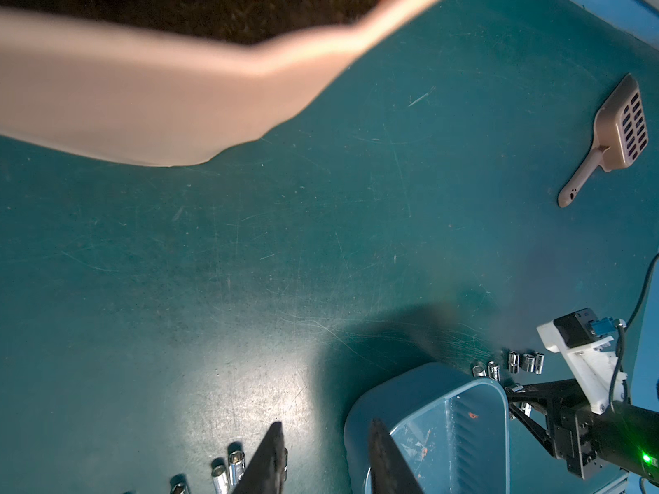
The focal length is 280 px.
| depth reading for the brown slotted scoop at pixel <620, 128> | 35 cm. |
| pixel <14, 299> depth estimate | 16 cm. |
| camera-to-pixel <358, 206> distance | 25 cm. |
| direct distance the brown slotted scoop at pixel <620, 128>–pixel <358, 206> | 37 cm. |
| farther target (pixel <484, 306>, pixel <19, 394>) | Pixel <484, 306>. |
